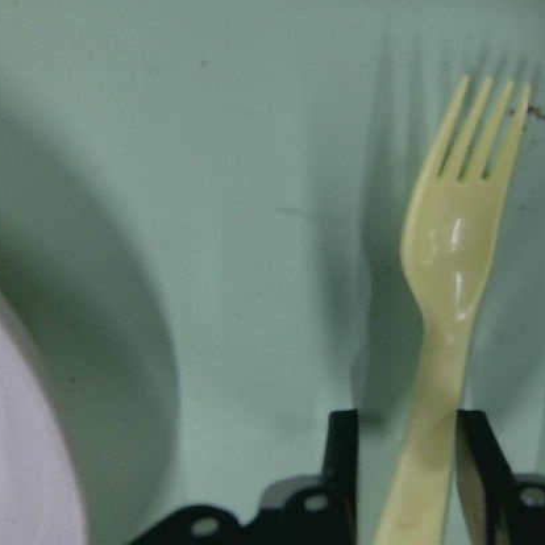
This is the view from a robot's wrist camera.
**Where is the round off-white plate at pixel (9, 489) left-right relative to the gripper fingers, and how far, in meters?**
0.106m to the left, more or less.

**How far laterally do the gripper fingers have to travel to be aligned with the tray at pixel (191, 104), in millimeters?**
Probably 51mm to the left.

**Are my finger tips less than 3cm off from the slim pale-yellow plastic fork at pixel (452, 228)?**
No.

